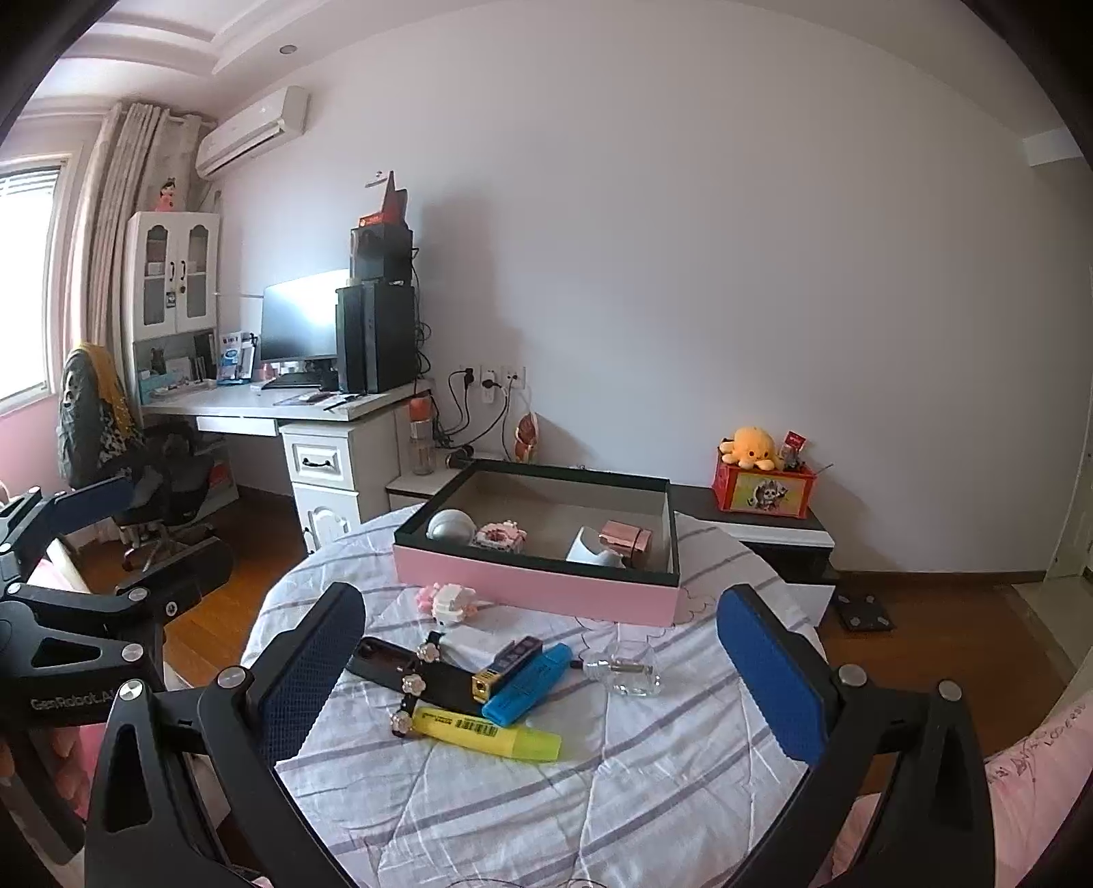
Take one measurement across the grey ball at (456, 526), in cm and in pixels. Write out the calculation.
Real size ≈ 4.8 cm
Edge pixels: (429, 522), (476, 529)
Size in the image = √((476 − 429)² + (529 − 522)²) = 48 px
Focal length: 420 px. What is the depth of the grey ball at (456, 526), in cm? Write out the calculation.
Depth = focal length × real size / size in the image = 420 × 4.8 / 48 = 42.0 cm
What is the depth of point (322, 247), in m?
1.512
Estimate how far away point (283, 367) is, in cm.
164.6
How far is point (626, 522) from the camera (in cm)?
54.9
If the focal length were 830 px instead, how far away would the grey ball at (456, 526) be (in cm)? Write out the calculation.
Depth = focal length × real size / size in the image = 830 × 4.8 / 48 = 83.0 cm
